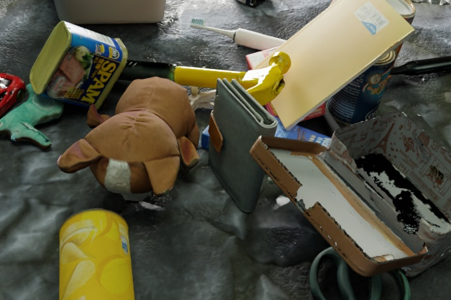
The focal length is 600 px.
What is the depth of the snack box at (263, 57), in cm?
87.8
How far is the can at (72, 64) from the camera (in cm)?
76.9
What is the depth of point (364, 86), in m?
0.814
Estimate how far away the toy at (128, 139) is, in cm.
68.7
